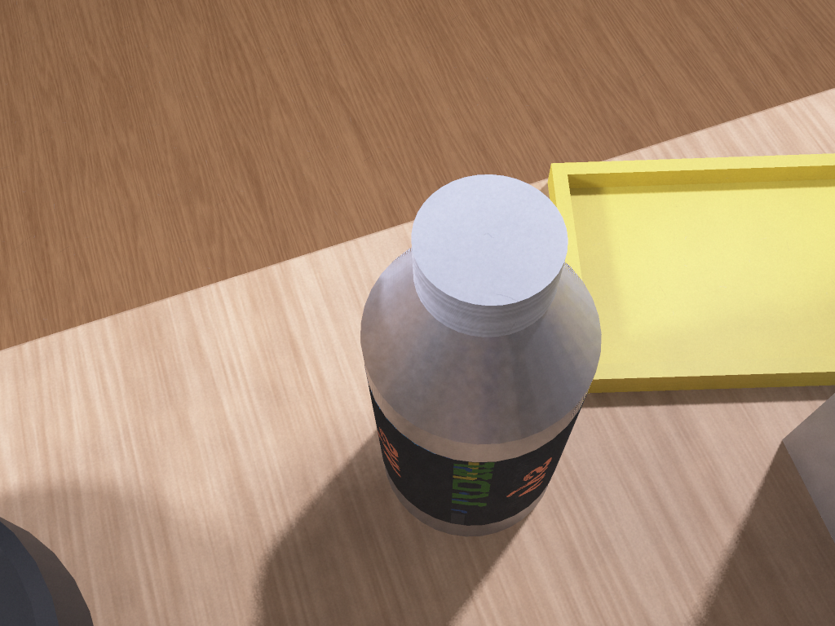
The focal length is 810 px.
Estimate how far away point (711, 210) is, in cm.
30.8
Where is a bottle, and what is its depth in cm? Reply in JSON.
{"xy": [479, 355], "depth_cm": 16.5}
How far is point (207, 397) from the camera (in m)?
0.280
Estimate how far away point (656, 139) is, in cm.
130.9
